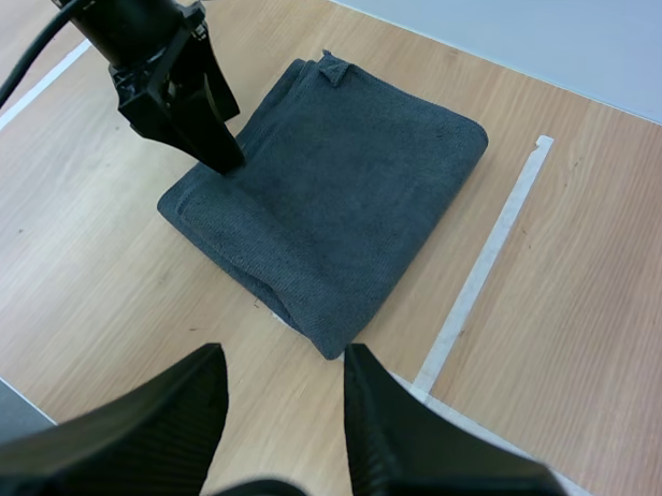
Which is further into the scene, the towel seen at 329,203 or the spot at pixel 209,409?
the towel seen at 329,203
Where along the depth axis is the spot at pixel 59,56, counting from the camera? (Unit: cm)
around 42.3 centimetres
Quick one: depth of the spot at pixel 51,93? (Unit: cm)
around 40.4 centimetres
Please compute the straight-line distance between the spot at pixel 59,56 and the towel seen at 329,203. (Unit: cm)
around 33.4 centimetres
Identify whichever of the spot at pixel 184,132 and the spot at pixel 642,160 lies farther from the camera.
the spot at pixel 642,160
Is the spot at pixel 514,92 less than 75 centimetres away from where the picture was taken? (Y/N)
Y
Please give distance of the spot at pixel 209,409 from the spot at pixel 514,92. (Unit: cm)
around 37.7 centimetres
